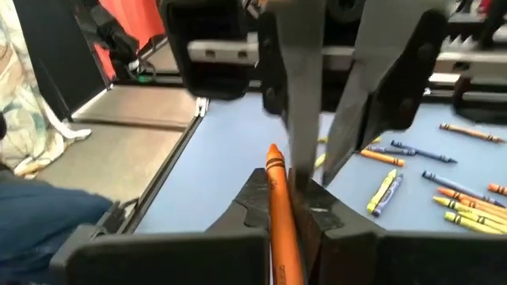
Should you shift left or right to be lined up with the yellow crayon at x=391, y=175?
Right
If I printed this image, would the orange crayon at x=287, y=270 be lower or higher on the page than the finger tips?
Lower
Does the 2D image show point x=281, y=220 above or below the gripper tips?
Below
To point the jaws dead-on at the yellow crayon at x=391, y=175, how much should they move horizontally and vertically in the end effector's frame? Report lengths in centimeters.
Right 18.7 cm, down 11.6 cm
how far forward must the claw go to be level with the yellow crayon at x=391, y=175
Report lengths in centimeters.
About 22.5 cm
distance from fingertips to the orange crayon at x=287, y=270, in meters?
About 0.042 m
